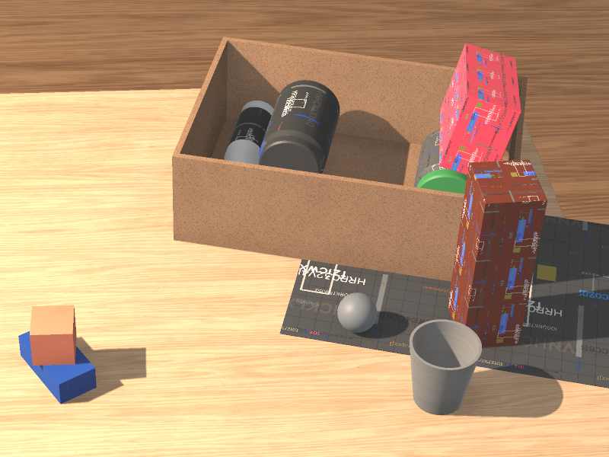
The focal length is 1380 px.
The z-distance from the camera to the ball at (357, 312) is 1.47 metres.
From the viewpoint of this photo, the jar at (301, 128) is 1.60 metres away.
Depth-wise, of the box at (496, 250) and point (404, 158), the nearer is the box at (496, 250).
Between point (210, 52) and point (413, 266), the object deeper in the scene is point (210, 52).
